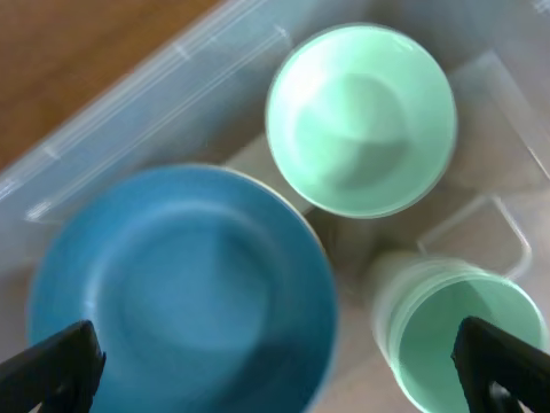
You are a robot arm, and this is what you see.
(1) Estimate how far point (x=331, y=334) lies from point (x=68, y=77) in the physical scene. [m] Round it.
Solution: 0.30 m
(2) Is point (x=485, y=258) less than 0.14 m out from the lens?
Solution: no
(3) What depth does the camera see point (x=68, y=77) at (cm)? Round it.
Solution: 32 cm
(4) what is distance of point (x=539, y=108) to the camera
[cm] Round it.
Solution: 21 cm
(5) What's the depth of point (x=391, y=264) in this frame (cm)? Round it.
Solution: 26 cm
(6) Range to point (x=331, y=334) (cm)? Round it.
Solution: 24 cm
